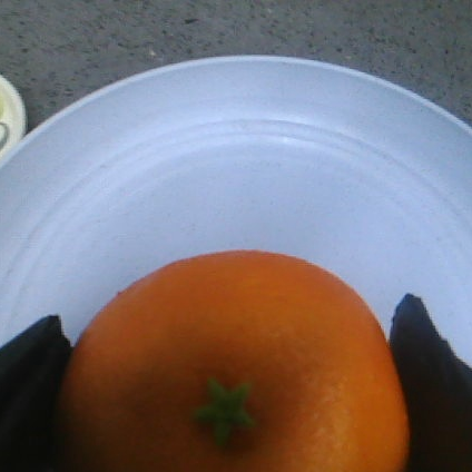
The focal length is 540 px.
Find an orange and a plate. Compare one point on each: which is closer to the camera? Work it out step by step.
Orange: pixel (232, 401), depth ≈ 8.3 cm
Plate: pixel (317, 161), depth ≈ 22.6 cm
Comparison: 8.3 < 22.6
Closer: orange
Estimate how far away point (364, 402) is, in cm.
8.9
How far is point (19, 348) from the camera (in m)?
0.091
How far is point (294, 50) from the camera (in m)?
0.264
